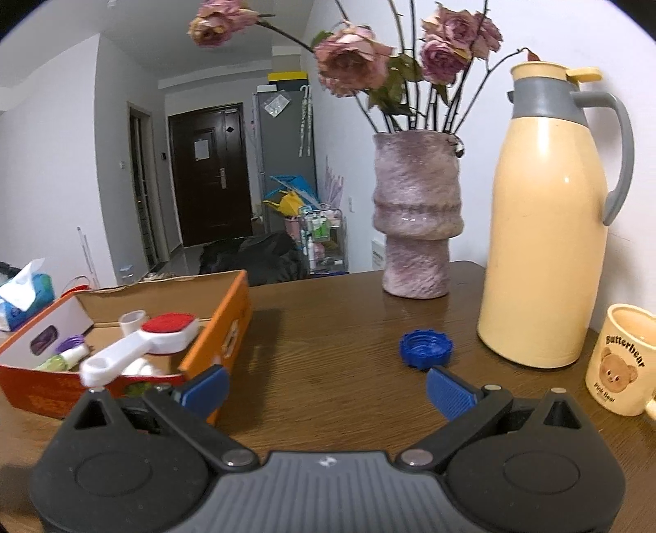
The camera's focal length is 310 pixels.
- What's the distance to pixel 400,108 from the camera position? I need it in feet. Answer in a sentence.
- The distance between the lens and pixel 400,108 is 1.1 feet.
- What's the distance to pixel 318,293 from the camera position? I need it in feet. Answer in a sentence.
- The distance between the lens and pixel 318,293 is 1.6 feet.
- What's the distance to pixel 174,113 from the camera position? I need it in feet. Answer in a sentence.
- The distance between the lens and pixel 174,113 is 11.6 feet.
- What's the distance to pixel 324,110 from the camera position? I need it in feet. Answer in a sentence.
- The distance between the lens and pixel 324,110 is 6.6 feet.
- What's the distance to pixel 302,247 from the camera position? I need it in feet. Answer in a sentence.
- The distance between the lens and pixel 302,247 is 6.6 feet.
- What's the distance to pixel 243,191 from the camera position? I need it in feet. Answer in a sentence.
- The distance between the lens and pixel 243,191 is 14.1 feet.
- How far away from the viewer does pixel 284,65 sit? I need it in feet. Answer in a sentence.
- Looking through the camera, pixel 284,65 is about 9.2 feet away.
